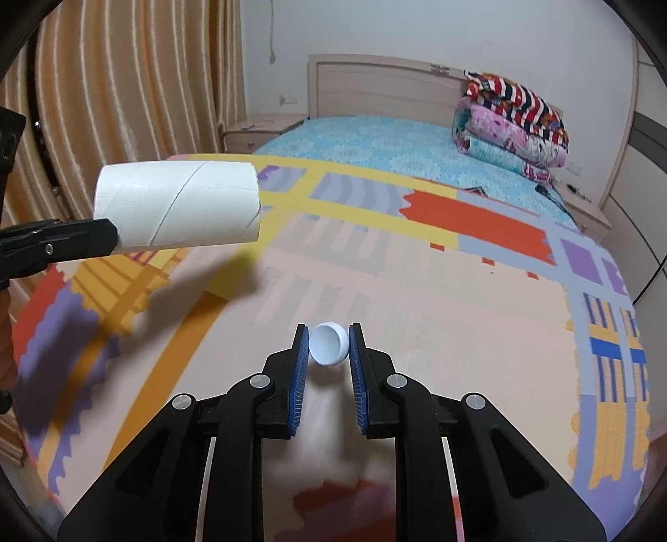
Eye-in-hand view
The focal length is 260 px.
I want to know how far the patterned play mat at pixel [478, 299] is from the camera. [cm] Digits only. 17.5
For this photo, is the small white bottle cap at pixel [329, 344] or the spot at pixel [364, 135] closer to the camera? small white bottle cap at pixel [329, 344]
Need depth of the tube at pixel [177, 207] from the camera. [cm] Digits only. 11.2
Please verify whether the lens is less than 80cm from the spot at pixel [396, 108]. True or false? false
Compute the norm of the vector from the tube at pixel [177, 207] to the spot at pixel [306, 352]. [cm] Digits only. 9.7
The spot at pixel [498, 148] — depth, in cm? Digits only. 100.4
